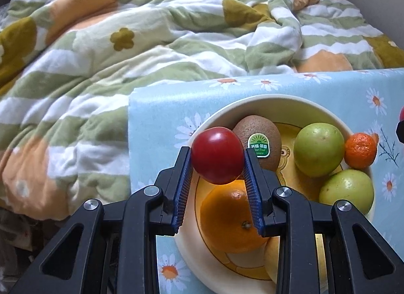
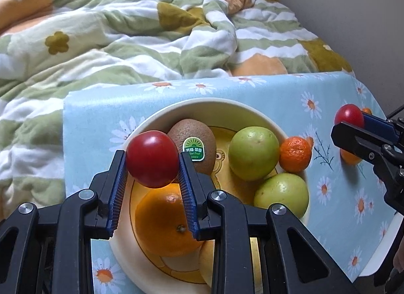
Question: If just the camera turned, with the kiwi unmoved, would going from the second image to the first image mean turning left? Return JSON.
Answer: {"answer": "yes"}

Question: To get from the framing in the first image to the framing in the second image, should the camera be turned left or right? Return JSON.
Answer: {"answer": "right"}

